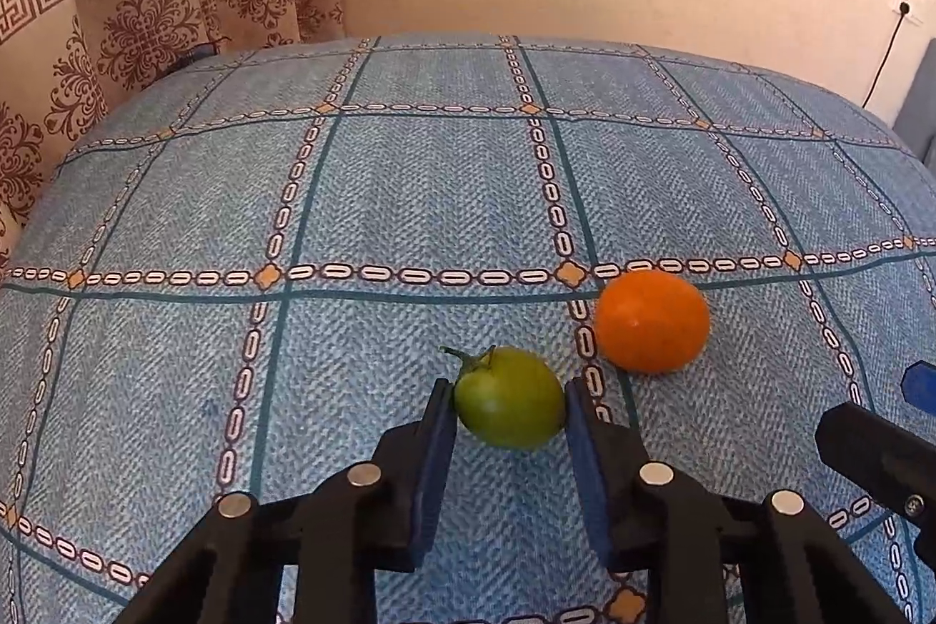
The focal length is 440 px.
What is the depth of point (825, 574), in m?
0.046
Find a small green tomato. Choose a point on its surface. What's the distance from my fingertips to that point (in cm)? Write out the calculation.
Where the fingertips would meet: at (509, 393), depth ≈ 13.1 cm
Small green tomato: at (508, 395), depth ≈ 10.9 cm
Ahead = object depth - fingertip depth = 10.9 - 13.1 = -2.2 cm
Right of the fingertips ≈ 0.0 cm
Down from the fingertips ≈ -0.5 cm
Distance = √(ahead² + right² + down²) = √((-2.2)² + 0.0² + (-0.5)²) = 2.3 cm
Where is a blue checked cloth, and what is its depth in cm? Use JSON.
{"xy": [234, 286], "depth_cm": 15.9}
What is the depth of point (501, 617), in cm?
10.0
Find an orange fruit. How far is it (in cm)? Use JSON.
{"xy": [651, 318], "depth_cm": 13.8}
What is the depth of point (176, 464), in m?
0.110
